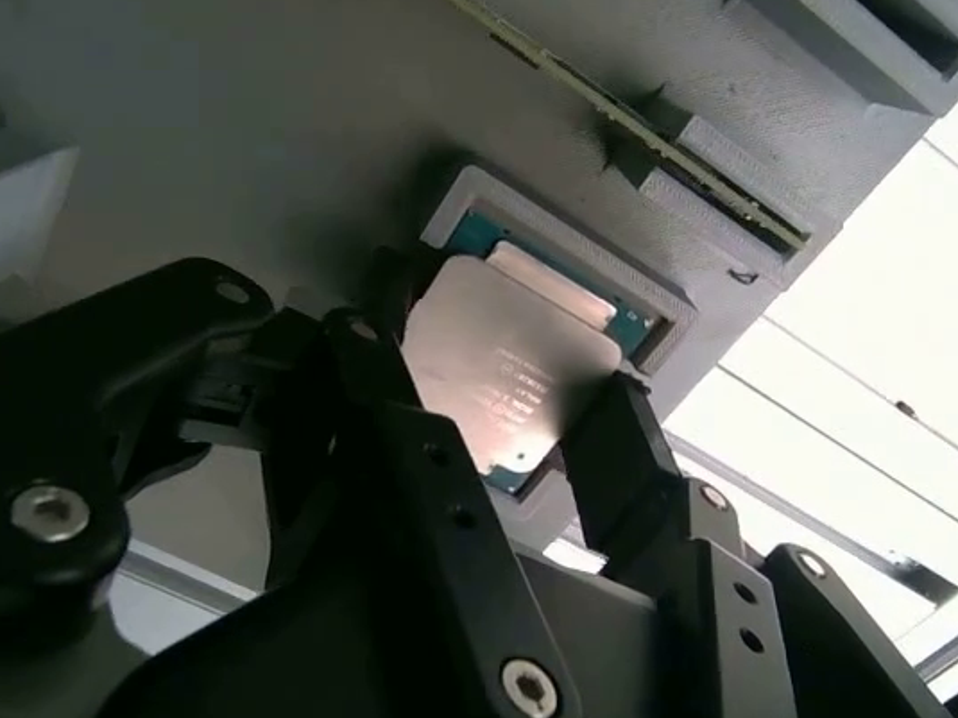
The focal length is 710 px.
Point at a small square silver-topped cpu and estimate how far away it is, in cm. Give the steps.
Position in the image: (502, 359)
Edge pixels: (426, 294), (566, 424)
Size in pixels = √((566 − 426)² + (424 − 294)²) = 191 px
Real size ≈ 4.1 cm
Distance = focal length × real size ÷ size in pixels = 710 × 4.1 ÷ 191 = 15.2 cm
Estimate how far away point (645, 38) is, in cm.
13.1
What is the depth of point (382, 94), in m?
0.14
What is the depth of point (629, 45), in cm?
13.1
